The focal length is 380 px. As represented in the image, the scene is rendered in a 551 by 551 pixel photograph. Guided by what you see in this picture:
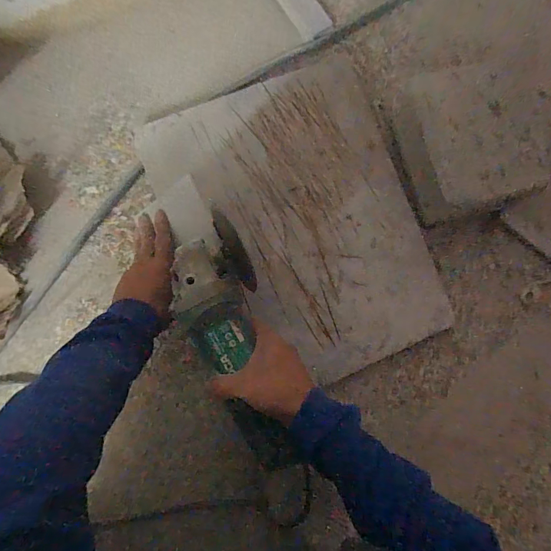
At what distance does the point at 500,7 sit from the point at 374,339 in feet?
1.945

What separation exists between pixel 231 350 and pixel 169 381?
175 mm

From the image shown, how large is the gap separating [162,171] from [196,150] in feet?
0.172

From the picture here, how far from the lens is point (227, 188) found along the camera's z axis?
0.515m

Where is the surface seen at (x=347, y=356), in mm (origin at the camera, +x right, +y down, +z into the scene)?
(99, 112, 533)

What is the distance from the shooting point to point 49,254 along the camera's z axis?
50.3 centimetres

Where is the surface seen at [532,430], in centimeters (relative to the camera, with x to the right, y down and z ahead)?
(39.3, 23.8, 58.9)

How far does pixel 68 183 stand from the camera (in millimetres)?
515

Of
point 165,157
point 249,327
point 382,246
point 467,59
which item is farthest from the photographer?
point 467,59

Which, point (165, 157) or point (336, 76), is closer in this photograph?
point (165, 157)

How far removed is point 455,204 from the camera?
0.566m

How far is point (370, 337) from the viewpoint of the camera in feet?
1.768

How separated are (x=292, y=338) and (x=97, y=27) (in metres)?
0.491

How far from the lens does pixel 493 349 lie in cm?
59.2

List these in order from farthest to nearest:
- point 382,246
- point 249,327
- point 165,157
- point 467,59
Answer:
point 467,59
point 382,246
point 165,157
point 249,327

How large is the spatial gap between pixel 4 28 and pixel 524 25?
77.9cm

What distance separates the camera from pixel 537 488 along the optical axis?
56.9 centimetres

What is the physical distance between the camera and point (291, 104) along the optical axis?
54.3 cm

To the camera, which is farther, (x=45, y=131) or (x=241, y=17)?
(x=241, y=17)

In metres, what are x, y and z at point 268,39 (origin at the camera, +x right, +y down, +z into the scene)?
(-0.010, -0.360, 0.586)

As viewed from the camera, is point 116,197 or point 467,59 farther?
point 467,59

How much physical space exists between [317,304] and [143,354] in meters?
0.237

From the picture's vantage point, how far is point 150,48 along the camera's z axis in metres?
0.544
